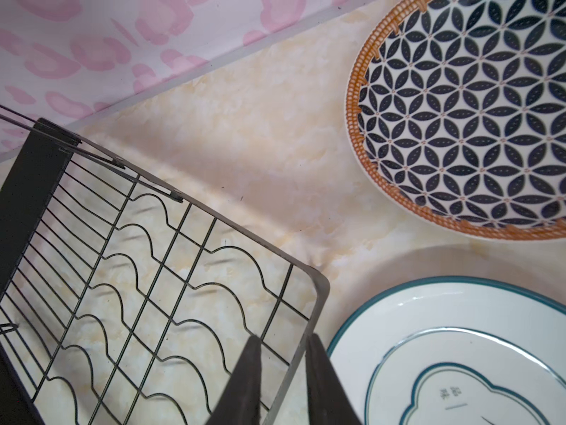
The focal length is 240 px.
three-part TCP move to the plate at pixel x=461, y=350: right 4.9 in, down 2.6 in, forward 1.8 in
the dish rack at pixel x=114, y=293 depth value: 11.1 in
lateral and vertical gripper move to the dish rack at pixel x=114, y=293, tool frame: left 7.8 in, down 4.6 in
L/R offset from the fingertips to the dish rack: left 7.8 in
